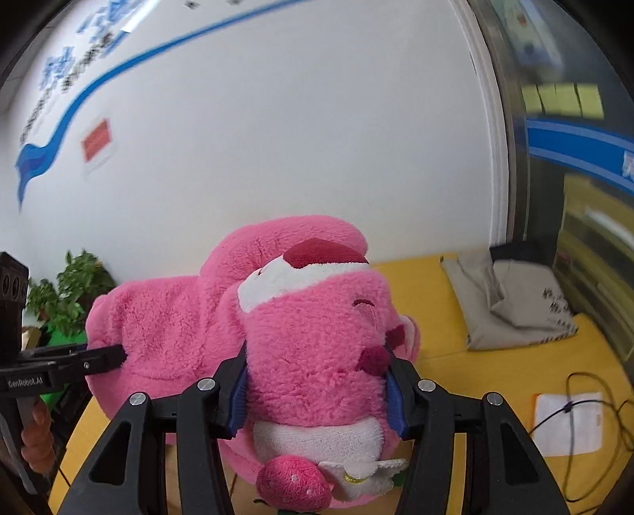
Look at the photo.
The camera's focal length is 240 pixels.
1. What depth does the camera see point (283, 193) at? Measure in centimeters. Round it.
Its depth is about 70 centimeters.
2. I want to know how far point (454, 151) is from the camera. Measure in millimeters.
It's about 575 millimeters away.
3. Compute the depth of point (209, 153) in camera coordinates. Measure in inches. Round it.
It's 25 inches away.
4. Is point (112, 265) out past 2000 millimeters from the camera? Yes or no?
No
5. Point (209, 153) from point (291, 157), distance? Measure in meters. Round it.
Looks like 0.26 meters.
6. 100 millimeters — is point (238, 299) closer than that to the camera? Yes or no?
No
